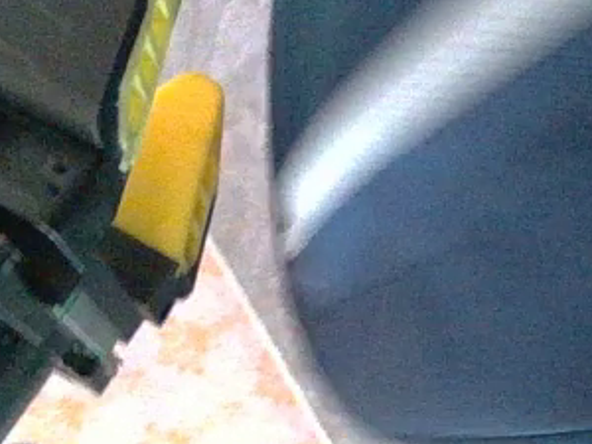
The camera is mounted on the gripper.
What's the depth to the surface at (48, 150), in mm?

166 mm

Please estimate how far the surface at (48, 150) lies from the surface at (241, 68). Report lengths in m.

0.346 m

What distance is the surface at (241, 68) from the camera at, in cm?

50.1 cm

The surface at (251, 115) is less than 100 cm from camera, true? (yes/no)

yes

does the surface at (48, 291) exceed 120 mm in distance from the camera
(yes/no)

yes

